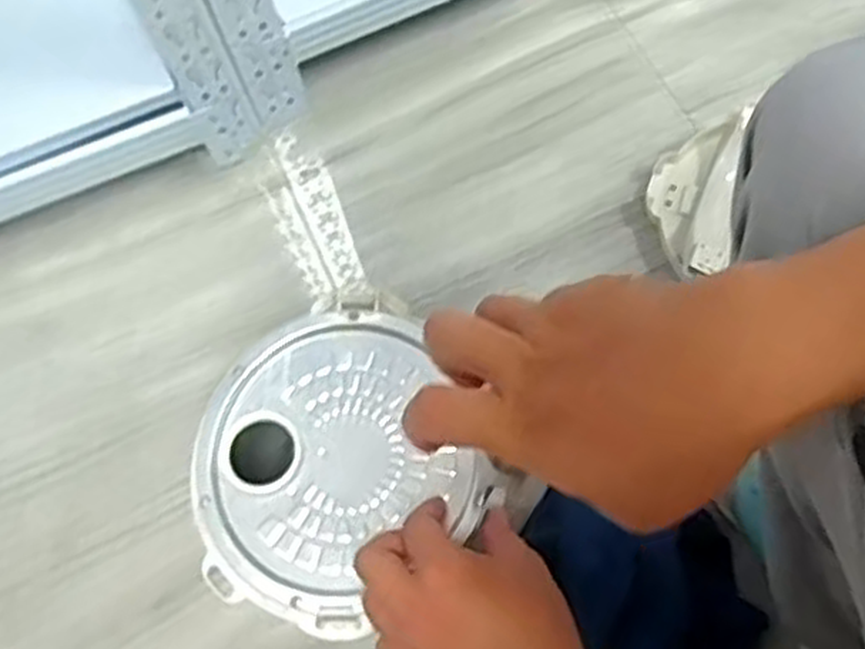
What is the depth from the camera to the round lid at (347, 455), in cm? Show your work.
Edge pixels: (207, 586), (436, 366)
Actual span parallel to the image plane ≈ 20.7 cm
Apparent span = √((436 − 207)² + (586 − 366)²) = 318 px
Focal length ≈ 870 px
Distance = focal length × actual span ÷ apparent span = 870 × 20.7 ÷ 318 = 56.6 cm
